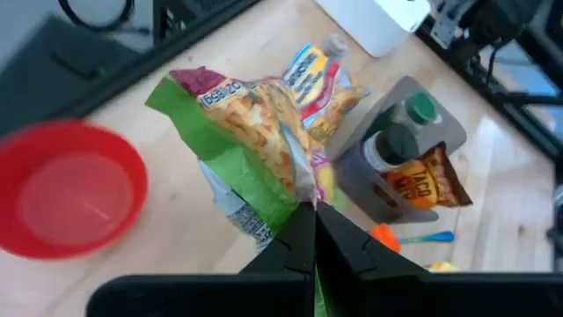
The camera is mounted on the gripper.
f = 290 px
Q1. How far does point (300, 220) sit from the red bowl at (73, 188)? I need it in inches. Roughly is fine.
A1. 11 in.

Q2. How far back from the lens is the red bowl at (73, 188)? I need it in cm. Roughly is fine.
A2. 27 cm.

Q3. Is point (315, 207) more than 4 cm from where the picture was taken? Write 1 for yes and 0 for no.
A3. 1

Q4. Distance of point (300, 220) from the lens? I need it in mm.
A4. 87 mm.

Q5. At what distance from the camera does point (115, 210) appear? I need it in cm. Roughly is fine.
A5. 27 cm.

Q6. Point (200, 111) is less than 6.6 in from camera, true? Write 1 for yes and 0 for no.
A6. 1

